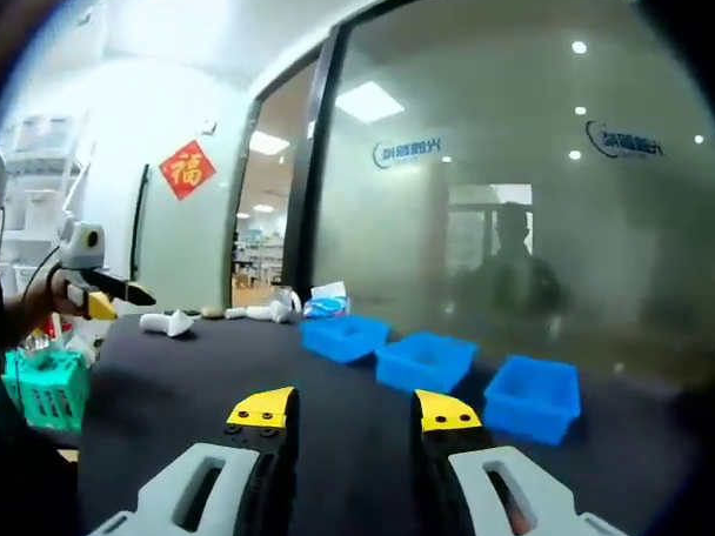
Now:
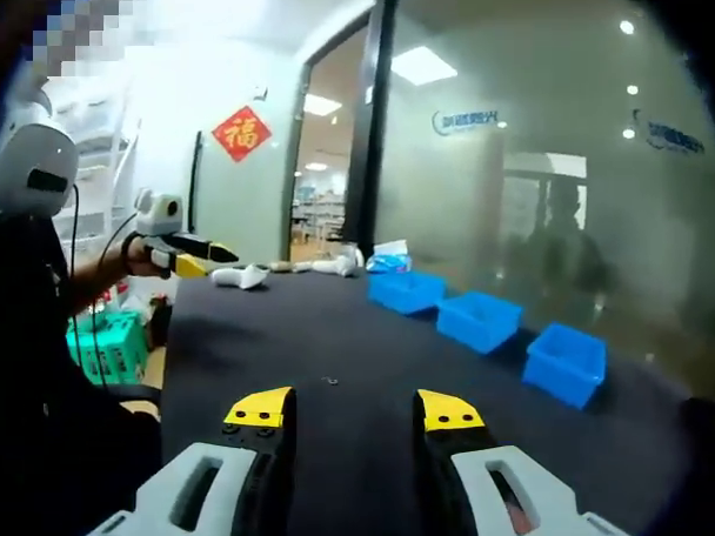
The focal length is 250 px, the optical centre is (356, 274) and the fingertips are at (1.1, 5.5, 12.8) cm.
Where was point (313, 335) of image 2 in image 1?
[237, 392]
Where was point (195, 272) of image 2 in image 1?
[106, 313]
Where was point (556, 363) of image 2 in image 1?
[521, 403]
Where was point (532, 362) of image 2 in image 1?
[491, 407]
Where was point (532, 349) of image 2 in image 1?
[490, 391]
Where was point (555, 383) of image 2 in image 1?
[523, 426]
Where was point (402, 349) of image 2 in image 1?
[338, 407]
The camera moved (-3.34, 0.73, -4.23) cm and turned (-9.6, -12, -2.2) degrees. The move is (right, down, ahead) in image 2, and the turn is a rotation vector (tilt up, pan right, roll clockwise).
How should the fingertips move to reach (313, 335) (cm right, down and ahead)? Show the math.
Match in image 1: (237, 392)
Lens distortion: too large to triangulate
Depth ≈ 36.6 cm
Right of the camera ≈ -6.5 cm
Down from the camera ≈ 9.2 cm
Offset = (right, down, depth) − fingertips = (-6.5, 9.2, 36.6) − (1.1, 5.5, 12.8) = (-7.6, 3.7, 23.8) cm
Between the fingers? no
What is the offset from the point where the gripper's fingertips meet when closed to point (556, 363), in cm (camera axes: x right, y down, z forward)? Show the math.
Match in image 1: (521, 403)
Lens distortion: too large to triangulate
Depth ≈ 21.8 cm
Right of the camera ≈ 24.6 cm
Down from the camera ≈ 10.9 cm
Offset = (right, down, depth) − fingertips = (24.6, 10.9, 21.8) − (1.1, 5.5, 12.8) = (23.5, 5.4, 9.0) cm
Between the fingers? no
